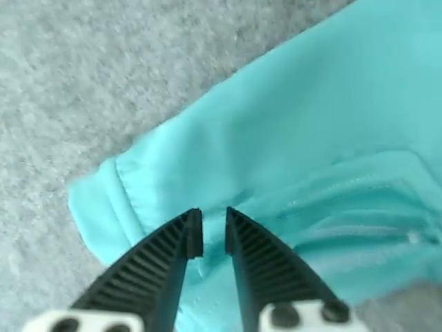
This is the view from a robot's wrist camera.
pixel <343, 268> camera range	14.6 cm
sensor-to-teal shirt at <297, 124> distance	15.3 cm
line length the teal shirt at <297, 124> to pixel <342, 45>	4.2 cm
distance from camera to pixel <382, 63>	14.7 cm
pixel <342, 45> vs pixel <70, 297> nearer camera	Pixel <342, 45>
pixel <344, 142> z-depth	15.0 cm
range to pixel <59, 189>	18.7 cm
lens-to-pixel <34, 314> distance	19.7 cm
